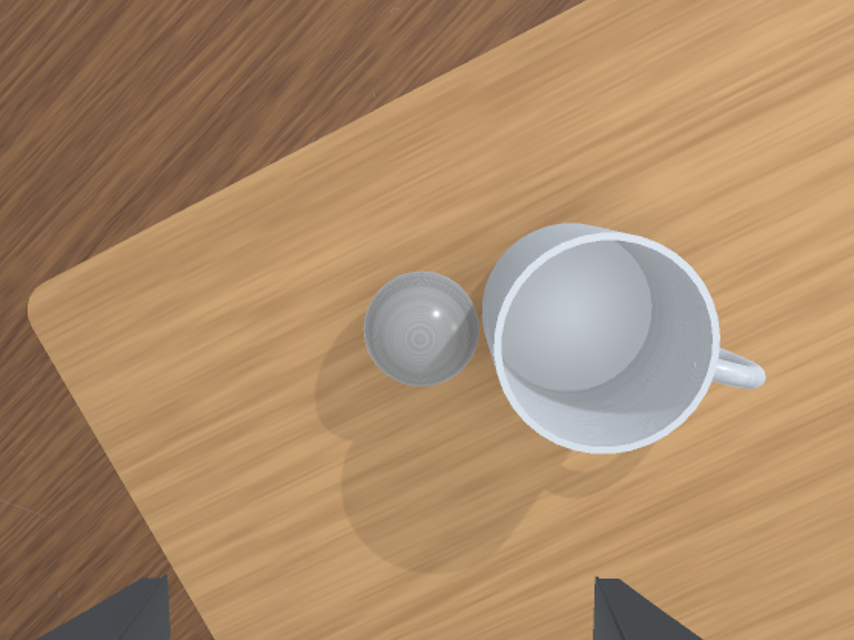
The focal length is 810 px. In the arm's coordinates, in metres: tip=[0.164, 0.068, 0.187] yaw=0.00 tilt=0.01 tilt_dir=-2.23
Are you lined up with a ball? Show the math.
Ball: pixel (421, 329)
Going straight down, the gripper lands at: (417, 359)
Gap right in the image ≈ 0.002 m
Gap up in the image ≈ 0.014 m
Image right, in the arm's axes = (cos(yaw), sin(yaw)) = (cos(0.00), sin(0.00)) = (1.000, 0.000)
Image up, in the arm's axes = (-sin(yaw), cos(yaw)) = (0.000, 1.000)
Move = gap right × image right + gap up × image up = 0.002 × (1.000, 0.000) + 0.014 × (0.000, 1.000) = (0.002, 0.014) m
New position = tip + move = (0.164, 0.068) + (0.002, 0.014) = (0.166, 0.082) m
Length of the move = √(0.002² + 0.014²) = 0.014 m
Lined up (within 0.02 m)? 0.014 < 0.02, so yes
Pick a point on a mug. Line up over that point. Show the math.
Mug: pixel (604, 338)
Going straight down, the gripper lands at: (417, 359)
Gap right in the image ≈ 0.097 m
Gap up in the image ≈ 0.000 m
Image right, in the arm's axes = (cos(yaw), sin(yaw)) = (cos(0.00), sin(0.00)) = (1.000, 0.000)
Image up, in the arm's axes = (-sin(yaw), cos(yaw)) = (0.000, 1.000)
Move = gap right × image right + gap up × image up = 0.097 × (1.000, 0.000) + 0.000 × (0.000, 1.000) = (0.097, 0.000) m
New position = tip + move = (0.164, 0.068) + (0.097, 0.000) = (0.261, 0.068) m
Length of the move = √(0.097² + 0.000²) = 0.097 m
Lined up already (within 0.02 m)? 0.097 ≥ 0.02, so no
